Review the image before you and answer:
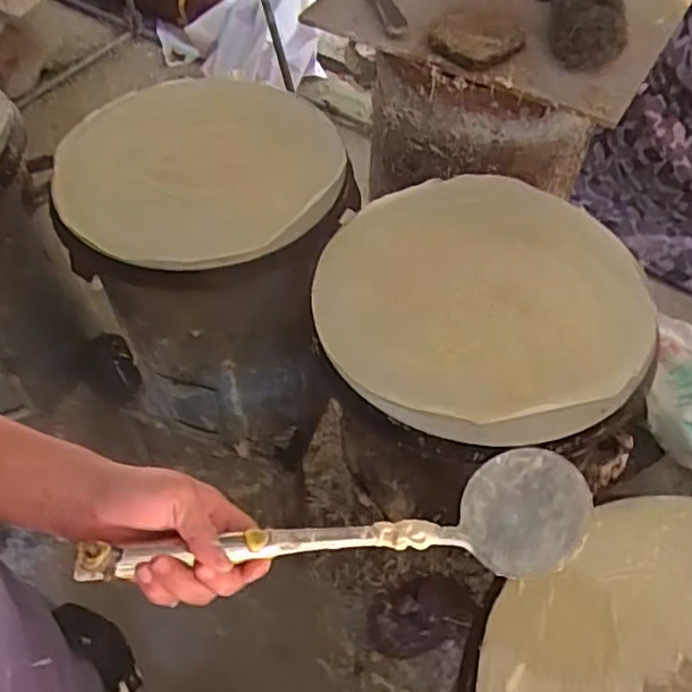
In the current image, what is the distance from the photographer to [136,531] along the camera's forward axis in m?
0.42

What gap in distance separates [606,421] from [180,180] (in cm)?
64.6

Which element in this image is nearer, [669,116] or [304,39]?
[669,116]

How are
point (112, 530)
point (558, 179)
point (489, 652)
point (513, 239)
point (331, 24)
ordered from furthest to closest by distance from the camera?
point (558, 179) → point (331, 24) → point (513, 239) → point (489, 652) → point (112, 530)

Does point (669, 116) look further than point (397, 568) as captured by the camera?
Yes

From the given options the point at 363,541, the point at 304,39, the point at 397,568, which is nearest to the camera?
the point at 363,541

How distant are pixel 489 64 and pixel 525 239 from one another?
252mm

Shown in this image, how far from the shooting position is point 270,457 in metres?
1.27

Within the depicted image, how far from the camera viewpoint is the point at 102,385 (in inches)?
50.76

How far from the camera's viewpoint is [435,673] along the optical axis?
131.8 cm

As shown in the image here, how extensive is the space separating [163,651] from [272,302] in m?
0.74

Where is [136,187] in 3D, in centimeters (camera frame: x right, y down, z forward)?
(-29.1, -22.0, 95.2)

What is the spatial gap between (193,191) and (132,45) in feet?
6.49

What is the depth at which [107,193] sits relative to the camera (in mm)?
960

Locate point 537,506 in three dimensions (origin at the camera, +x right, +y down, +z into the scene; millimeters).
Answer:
(144, 121, 516)

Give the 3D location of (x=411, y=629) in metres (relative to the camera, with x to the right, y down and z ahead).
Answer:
(0.130, 0.565, 1.367)

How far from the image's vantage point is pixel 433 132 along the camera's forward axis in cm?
100.9

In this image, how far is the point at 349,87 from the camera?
2.44 metres

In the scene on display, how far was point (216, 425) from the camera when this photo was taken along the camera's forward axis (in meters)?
1.21

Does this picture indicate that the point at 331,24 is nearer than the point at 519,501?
No

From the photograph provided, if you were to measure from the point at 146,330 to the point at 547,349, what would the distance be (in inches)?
22.43

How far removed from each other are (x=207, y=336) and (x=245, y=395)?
16.6 centimetres

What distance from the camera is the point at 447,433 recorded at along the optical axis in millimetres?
702
